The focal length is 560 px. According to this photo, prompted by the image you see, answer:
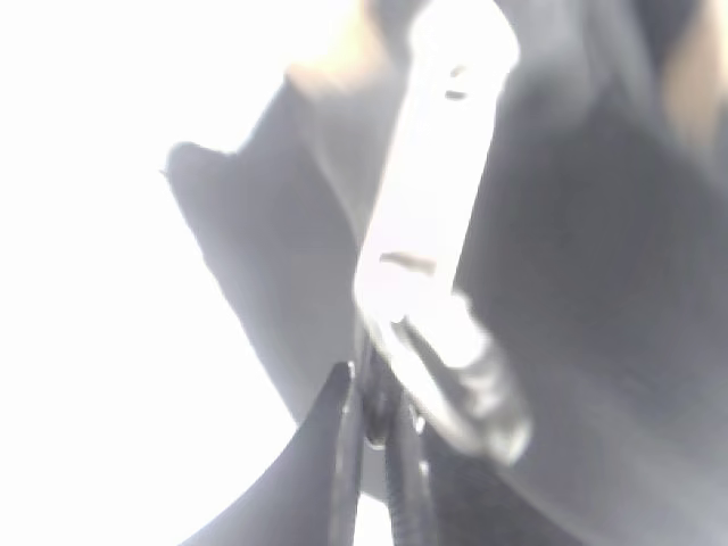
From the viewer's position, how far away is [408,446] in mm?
85

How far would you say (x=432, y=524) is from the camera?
0.065 m

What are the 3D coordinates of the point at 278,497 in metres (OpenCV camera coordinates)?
(-0.011, 0.031, 0.071)

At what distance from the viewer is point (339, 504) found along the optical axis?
71 mm

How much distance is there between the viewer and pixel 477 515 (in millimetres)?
68

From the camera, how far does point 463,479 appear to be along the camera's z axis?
7.6 cm

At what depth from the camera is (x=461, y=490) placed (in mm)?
73

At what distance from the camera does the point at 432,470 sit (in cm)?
7.8

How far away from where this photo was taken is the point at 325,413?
0.309 ft

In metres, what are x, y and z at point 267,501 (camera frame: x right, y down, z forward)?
(-0.012, 0.031, 0.071)

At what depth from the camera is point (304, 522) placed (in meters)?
0.065
